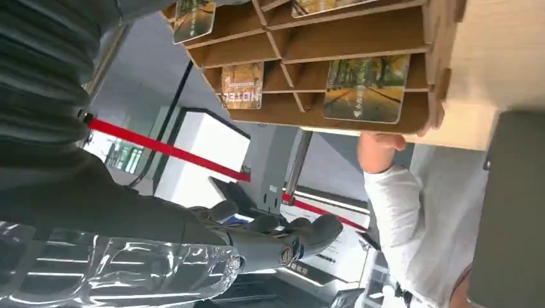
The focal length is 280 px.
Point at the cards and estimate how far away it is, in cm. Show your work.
Location: (367, 97)
Edge pixels: (327, 82), (404, 90)
Apparent size = √((404 − 327)² + (90 − 82)²) = 77 px
Real size ≈ 5.1 cm
Depth = focal length × real size / apparent size = 280 × 5.1 / 77 = 18.5 cm
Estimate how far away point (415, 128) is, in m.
0.18
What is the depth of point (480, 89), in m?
0.32
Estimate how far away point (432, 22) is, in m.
0.14
